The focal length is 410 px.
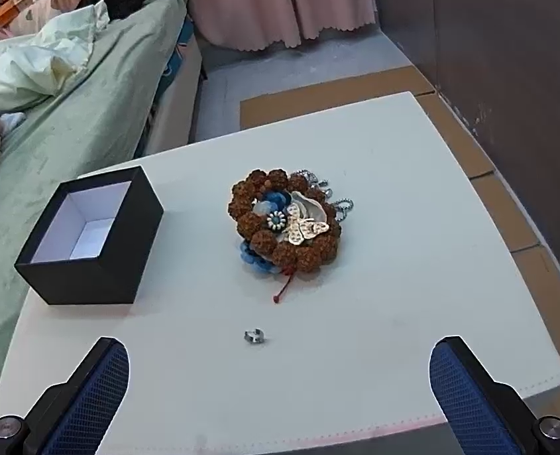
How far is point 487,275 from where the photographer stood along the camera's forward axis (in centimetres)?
26.2

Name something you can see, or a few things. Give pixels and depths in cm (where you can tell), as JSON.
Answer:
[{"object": "empty box", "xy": [89, 235], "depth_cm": 40.7}, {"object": "ring", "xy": [254, 336]}]

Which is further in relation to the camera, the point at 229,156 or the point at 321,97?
the point at 321,97

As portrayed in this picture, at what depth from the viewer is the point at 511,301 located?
242 mm

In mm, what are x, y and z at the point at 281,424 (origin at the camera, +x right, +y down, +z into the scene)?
(1, 119, 227)

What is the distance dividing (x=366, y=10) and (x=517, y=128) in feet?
3.68

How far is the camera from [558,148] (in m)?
0.64

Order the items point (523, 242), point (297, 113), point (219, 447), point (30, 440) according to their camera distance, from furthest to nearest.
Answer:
1. point (297, 113)
2. point (523, 242)
3. point (219, 447)
4. point (30, 440)

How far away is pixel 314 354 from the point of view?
0.852 feet

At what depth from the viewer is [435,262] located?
0.929 feet

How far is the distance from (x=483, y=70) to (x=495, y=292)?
839mm

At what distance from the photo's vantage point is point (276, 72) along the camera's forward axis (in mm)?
1636

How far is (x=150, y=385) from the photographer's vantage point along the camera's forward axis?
0.880 feet

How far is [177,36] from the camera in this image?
1.27 metres

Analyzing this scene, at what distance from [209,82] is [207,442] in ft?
5.61

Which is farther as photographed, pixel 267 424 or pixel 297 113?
pixel 297 113

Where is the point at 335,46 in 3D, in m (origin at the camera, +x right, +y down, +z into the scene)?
(0.251, -0.811, 1.700)

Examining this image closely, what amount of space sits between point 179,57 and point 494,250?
1.21 metres
